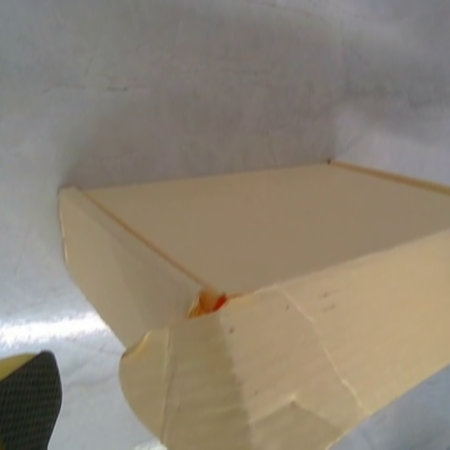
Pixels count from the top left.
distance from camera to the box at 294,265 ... 12 centimetres
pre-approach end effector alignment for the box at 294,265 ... 1 centimetre to the right, then 1 centimetre up
